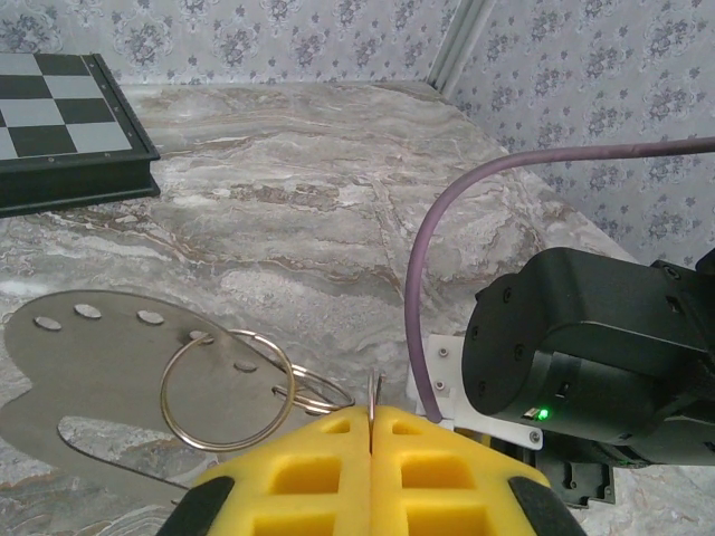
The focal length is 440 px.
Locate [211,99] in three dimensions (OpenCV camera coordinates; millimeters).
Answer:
(-188, -209, 541)

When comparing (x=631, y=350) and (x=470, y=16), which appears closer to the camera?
(x=631, y=350)

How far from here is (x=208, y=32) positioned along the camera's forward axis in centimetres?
54.8

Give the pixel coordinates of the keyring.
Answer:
(164, 393)

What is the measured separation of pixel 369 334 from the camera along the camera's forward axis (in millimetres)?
376

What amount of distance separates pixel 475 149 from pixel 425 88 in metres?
0.18

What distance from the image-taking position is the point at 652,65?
613mm

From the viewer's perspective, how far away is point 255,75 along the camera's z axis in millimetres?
630

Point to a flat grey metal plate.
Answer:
(84, 363)

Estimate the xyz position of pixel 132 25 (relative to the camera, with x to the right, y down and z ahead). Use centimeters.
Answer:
(-26.1, -27.6, 49.1)

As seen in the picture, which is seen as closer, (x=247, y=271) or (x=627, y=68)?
(x=247, y=271)

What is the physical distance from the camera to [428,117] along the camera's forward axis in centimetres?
71.0

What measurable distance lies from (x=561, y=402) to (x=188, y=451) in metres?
0.22

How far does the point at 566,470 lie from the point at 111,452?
0.26 metres

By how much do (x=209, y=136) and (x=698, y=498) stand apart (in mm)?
586

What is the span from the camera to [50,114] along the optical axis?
372 millimetres

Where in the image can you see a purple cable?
(413, 279)

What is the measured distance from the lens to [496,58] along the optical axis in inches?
30.85

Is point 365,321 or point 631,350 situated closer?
point 631,350

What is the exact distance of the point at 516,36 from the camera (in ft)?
2.44
